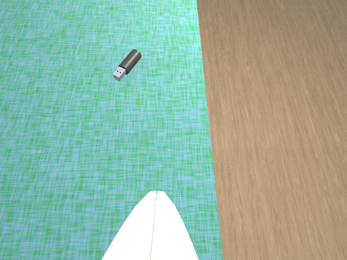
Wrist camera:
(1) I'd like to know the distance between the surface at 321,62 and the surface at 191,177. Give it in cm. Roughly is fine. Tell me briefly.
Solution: Measured point to point, the surface at 321,62 and the surface at 191,177 are 138 centimeters apart.
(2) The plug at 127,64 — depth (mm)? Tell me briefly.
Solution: The estimated depth of the plug at 127,64 from the camera is 245 millimeters.
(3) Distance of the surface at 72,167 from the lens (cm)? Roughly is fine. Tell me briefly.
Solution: Measured from the camera, the surface at 72,167 is 21 centimeters away.
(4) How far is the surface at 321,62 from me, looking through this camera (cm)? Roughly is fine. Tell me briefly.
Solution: The surface at 321,62 sits 127 centimeters from the camera.
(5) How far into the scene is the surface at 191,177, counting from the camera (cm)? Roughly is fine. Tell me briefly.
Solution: The surface at 191,177 is at a depth of 21 centimeters.
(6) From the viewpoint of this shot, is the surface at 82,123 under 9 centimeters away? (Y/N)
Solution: N
